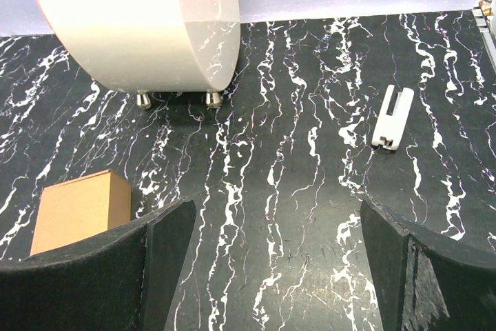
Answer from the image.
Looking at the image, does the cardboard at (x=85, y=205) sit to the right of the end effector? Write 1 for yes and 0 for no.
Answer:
0
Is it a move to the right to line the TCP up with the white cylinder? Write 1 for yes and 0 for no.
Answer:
0
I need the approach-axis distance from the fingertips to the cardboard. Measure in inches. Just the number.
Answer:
4.9
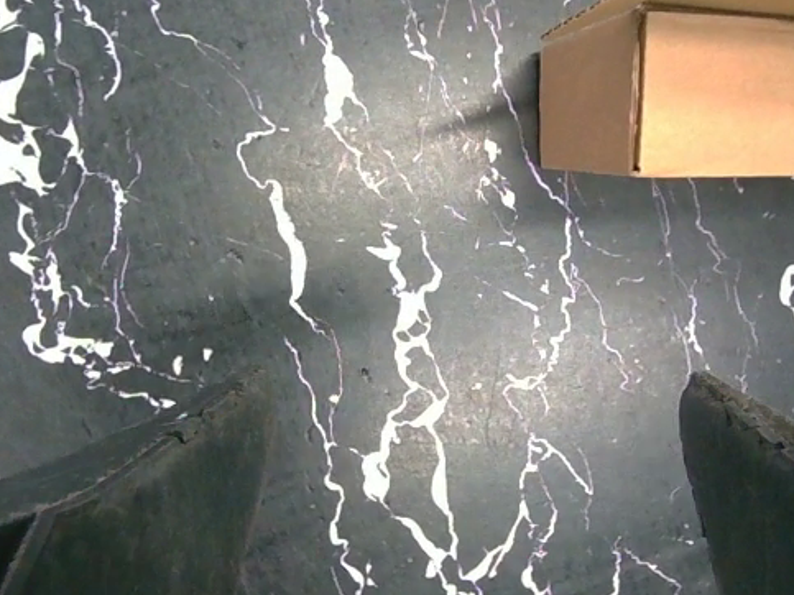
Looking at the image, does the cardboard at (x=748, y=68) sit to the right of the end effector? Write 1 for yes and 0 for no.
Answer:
1
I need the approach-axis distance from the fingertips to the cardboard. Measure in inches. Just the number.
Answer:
4.7
